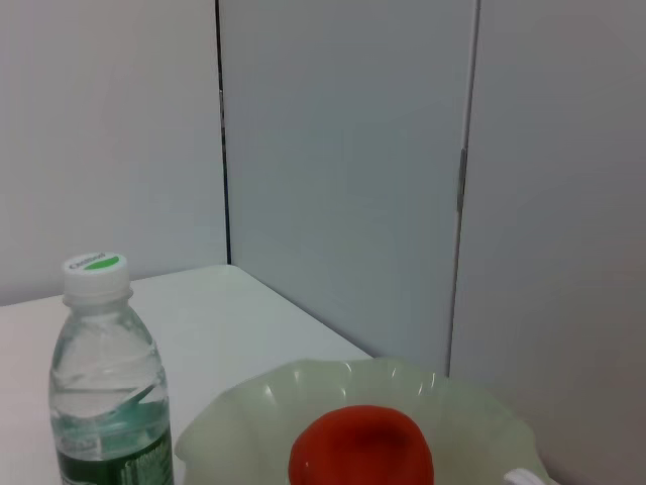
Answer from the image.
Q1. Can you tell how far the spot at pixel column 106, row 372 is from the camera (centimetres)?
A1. Estimated at 30.3 cm.

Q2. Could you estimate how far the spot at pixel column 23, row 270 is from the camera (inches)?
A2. Estimated at 27.9 in.

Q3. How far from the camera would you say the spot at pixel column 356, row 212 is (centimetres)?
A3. The camera is 56.9 cm from the spot at pixel column 356, row 212.

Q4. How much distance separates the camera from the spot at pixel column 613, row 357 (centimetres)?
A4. 38.1 cm.

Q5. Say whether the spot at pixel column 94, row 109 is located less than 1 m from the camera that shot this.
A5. Yes.

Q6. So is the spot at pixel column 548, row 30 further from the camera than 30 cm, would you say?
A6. Yes.

